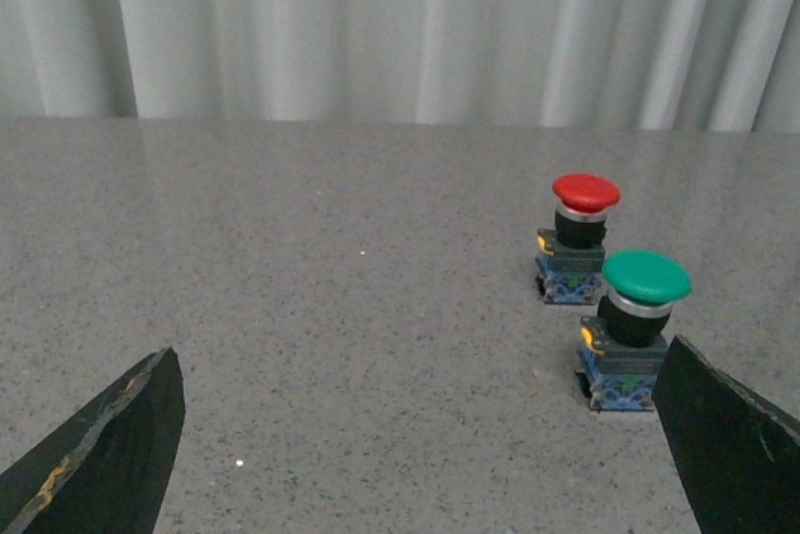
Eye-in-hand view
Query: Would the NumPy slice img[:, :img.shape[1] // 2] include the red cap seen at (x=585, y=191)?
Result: no
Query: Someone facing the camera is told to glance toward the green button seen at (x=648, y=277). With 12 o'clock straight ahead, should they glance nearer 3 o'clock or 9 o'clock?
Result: 9 o'clock
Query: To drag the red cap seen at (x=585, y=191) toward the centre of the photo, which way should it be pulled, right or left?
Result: left
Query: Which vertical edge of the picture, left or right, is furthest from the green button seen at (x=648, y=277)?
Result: left
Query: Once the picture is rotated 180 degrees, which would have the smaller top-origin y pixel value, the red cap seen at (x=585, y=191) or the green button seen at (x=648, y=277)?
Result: the green button
